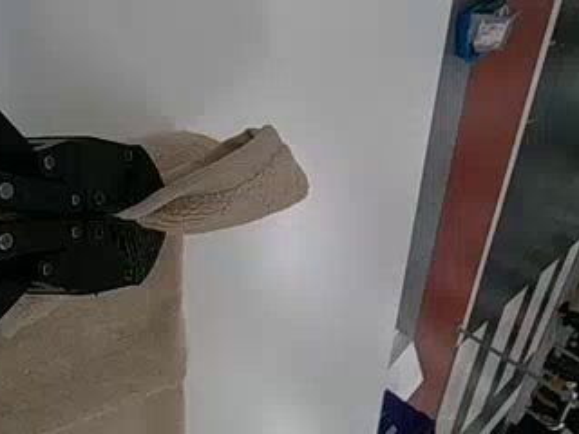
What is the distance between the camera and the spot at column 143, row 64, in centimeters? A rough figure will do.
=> Depth: 26 centimeters.
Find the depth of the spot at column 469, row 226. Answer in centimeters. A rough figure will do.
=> That's 272 centimeters.
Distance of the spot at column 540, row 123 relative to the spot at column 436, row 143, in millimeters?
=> roughly 1247 millimeters
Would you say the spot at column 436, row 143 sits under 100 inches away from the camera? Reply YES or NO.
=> YES
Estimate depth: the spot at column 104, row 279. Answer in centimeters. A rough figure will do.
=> Roughly 16 centimeters from the viewpoint.
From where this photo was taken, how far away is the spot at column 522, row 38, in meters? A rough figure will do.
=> Its depth is about 2.20 meters.
